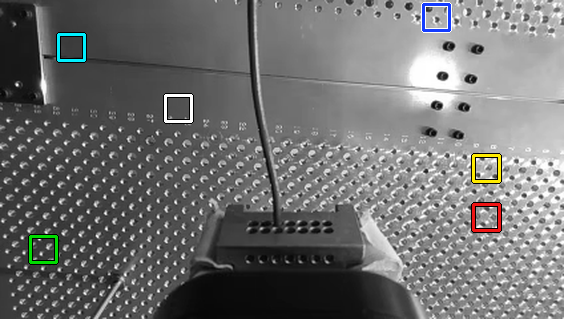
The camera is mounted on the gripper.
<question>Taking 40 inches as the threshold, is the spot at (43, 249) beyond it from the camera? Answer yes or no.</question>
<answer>No</answer>
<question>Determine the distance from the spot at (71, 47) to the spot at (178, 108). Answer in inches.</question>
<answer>4.8 inches</answer>
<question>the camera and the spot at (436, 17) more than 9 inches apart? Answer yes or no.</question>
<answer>Yes</answer>
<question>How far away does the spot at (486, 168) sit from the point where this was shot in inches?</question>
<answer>17.9 inches</answer>
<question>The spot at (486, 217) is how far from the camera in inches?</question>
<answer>18.7 inches</answer>
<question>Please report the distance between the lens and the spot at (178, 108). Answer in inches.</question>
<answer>17.0 inches</answer>
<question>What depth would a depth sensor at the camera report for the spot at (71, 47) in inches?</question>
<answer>16.1 inches</answer>
